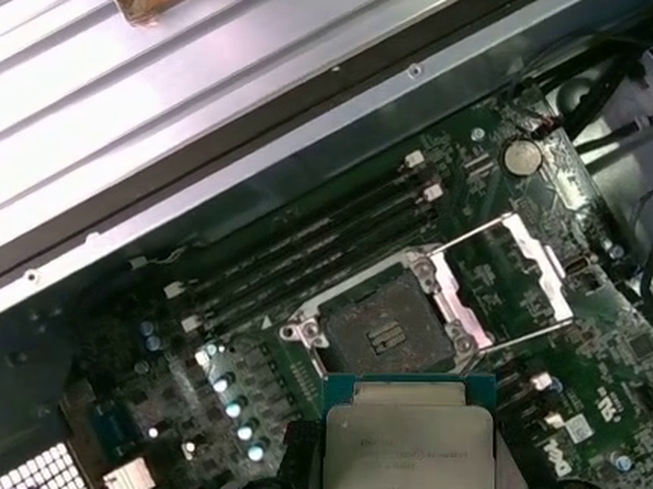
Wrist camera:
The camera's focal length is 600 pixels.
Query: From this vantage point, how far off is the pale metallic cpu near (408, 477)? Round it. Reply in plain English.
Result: The range from the camera to the pale metallic cpu near (408, 477) is 15 centimeters.
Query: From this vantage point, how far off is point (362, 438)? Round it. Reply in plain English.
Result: The range from the camera to point (362, 438) is 15 centimeters.
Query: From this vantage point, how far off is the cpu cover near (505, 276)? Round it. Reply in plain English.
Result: The range from the camera to the cpu cover near (505, 276) is 33 centimeters.
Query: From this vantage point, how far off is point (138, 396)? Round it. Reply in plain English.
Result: The range from the camera to point (138, 396) is 35 centimeters.
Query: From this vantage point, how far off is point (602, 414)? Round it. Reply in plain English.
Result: The range from the camera to point (602, 414) is 32 centimeters.
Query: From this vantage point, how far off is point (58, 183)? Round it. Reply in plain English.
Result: The range from the camera to point (58, 183) is 38 centimeters.
